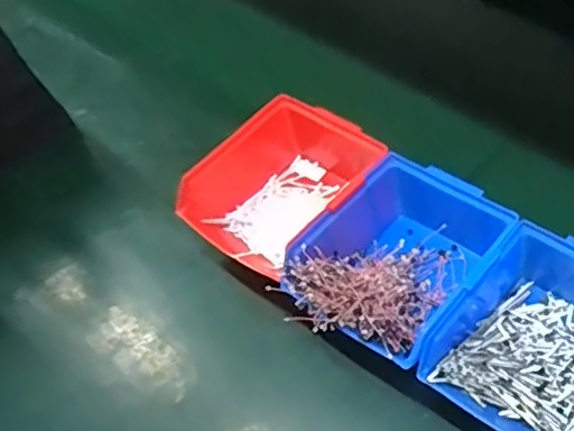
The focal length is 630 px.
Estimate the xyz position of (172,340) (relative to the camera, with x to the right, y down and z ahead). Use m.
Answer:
(-0.084, 0.100, 0.510)

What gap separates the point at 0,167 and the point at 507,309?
1.574 ft

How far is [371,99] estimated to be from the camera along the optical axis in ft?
2.10

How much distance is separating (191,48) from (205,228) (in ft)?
0.76

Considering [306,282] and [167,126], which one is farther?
[167,126]

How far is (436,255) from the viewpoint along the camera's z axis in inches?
19.34

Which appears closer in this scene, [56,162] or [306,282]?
[306,282]

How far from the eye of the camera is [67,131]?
0.69m

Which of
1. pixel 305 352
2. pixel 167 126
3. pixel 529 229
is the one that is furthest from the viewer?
pixel 167 126

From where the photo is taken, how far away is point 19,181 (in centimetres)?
66.8

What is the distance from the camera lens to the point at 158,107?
68.6cm

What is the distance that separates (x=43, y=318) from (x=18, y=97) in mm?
210

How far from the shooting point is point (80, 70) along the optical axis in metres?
0.76

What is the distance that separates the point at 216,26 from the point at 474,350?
1.415 feet

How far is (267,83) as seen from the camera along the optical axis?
65.0 cm

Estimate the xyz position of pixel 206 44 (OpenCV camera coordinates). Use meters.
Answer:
(-0.068, -0.160, 0.694)

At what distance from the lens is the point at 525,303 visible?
0.45 m

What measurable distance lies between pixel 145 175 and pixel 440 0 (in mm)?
462

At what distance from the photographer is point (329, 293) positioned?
44.1 centimetres

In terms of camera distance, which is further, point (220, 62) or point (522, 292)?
point (220, 62)

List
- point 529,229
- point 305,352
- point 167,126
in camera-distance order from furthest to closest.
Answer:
1. point 167,126
2. point 305,352
3. point 529,229

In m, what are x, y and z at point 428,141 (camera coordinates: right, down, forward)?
(0.141, -0.070, 0.617)

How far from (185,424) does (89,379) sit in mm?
88
